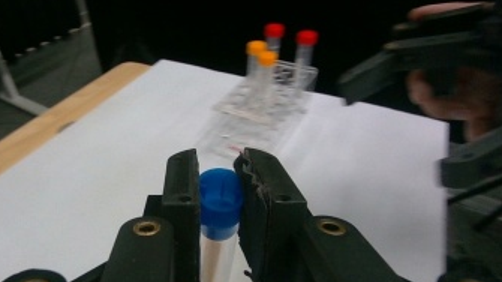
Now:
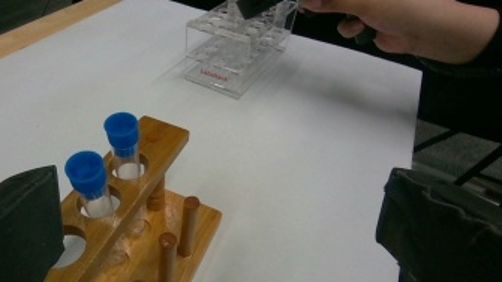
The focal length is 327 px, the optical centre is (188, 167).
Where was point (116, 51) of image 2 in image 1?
[147, 127]
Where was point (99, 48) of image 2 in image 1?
[131, 125]
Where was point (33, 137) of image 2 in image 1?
[80, 226]
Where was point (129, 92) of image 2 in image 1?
[163, 171]
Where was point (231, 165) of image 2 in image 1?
hidden
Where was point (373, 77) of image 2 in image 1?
[397, 134]
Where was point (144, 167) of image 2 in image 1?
out of view
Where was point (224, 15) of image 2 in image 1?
[246, 93]
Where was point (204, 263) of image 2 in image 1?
out of view
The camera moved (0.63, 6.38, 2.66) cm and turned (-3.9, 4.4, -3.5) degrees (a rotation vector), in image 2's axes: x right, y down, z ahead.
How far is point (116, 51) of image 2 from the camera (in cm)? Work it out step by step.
Match in image 1: (147, 127)
Lens distortion: small
With the camera's turn undone = (147, 127) rotated by (3.9, -4.4, 3.5) degrees = (124, 100)
Shift in y = 100 - 51 = 49 px
Pixels from centre = 100 - 167 = -67 px
Depth = (focal length * move down - pixels from centre * move ahead) / shift = (327 * 6.38 - (-67) * 2.66) / 49 = (2086.26 - (-178.22)) / 49 = 2264.48 / 49 = 46.2 cm
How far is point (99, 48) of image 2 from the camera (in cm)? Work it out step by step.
Match in image 1: (131, 125)
Lens distortion: small
With the camera's turn undone = (131, 125) rotated by (3.9, -4.4, 3.5) degrees = (107, 97)
Shift in y = 97 - 48 = 49 px
Pixels from centre = 97 - 167 = -70 px
Depth = (focal length * move down - pixels from centre * move ahead) / shift = (327 * 6.38 - (-70) * 2.66) / 49 = (2086.26 - (-186.2)) / 49 = 2272.46 / 49 = 46.4 cm
